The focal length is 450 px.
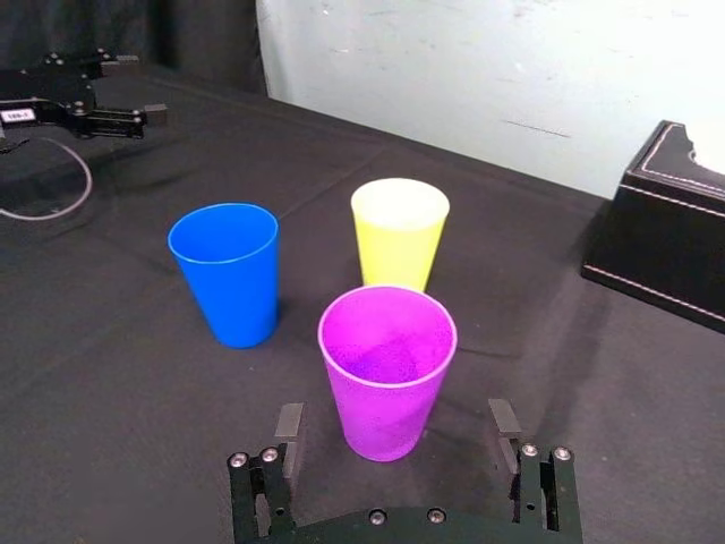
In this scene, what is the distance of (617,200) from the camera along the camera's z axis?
1.038 feet

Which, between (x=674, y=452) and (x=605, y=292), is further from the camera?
(x=605, y=292)

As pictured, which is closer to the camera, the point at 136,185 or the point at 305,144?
the point at 136,185

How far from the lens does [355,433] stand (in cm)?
22.7

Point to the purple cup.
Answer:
(386, 375)

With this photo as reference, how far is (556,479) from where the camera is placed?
143mm

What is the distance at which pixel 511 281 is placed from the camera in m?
0.361

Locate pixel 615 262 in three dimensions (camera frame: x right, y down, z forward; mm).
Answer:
(192, -13, 342)

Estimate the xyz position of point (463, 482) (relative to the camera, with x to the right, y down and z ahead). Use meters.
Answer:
(0.051, 0.107, 0.234)

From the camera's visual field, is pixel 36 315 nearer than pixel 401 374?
No

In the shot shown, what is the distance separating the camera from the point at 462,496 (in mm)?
228

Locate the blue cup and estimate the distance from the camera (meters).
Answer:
[225,272], 0.247 meters

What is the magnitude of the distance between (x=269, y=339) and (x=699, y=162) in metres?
0.330

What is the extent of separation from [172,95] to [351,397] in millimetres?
662

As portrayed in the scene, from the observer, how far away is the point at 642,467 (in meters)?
0.242

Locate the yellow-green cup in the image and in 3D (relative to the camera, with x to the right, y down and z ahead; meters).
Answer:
(400, 232), at (0.020, -0.028, 0.272)

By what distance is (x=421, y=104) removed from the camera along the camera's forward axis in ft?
2.726

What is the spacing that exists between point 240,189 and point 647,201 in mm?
364

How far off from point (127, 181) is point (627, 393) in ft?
1.628

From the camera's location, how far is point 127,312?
0.325 metres
